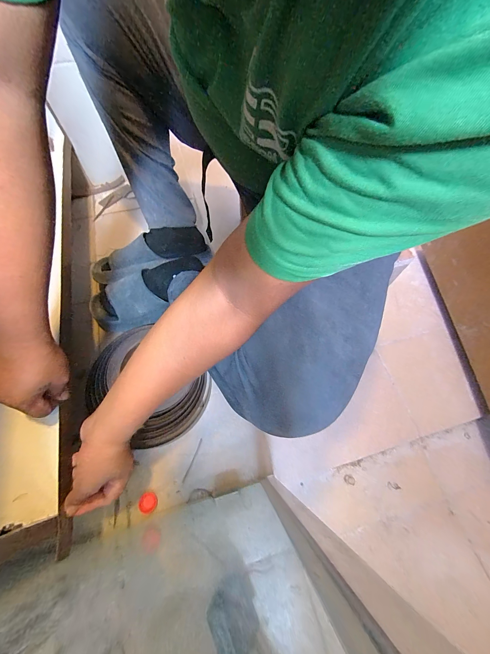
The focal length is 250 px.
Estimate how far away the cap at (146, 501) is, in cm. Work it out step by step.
Endpoints: (147, 491), (147, 514)
Actual size ≈ 4.1 cm
Apparent size = 514 − 491 = 23 px
Distance from the camera = focal length × actual size / apparent size = 250 × 4.1 / 23 = 44.6 cm
